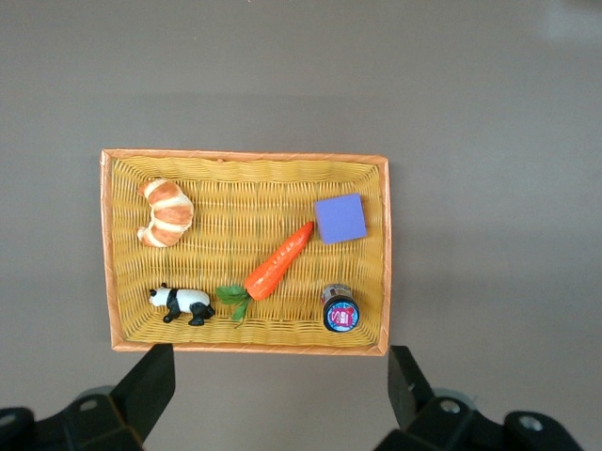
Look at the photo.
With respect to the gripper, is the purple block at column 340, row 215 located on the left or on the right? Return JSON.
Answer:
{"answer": "right"}
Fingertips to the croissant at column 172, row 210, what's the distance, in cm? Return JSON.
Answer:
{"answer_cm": 39.4}
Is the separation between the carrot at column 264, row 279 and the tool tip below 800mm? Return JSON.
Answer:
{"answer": true}
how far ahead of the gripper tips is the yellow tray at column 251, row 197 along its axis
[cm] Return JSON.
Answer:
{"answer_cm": 40.2}
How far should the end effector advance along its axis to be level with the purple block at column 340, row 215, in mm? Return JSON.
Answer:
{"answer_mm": 340}
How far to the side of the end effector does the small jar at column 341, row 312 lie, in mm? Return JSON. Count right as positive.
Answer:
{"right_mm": 60}
